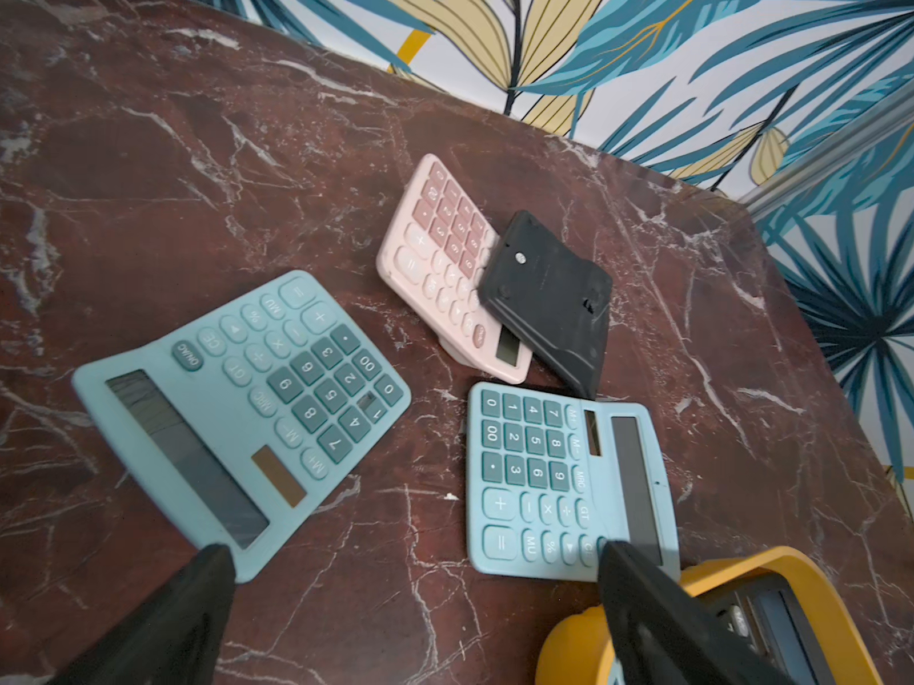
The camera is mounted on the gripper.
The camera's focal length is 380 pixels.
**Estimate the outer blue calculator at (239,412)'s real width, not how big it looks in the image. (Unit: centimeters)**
Around 14.6 cm across.

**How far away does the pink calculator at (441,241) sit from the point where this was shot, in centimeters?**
27.7 cm, roughly.

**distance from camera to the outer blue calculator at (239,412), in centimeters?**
The camera is 20.7 cm from the outer blue calculator at (239,412).

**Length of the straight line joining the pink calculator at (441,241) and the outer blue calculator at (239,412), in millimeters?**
I'd say 169 mm.

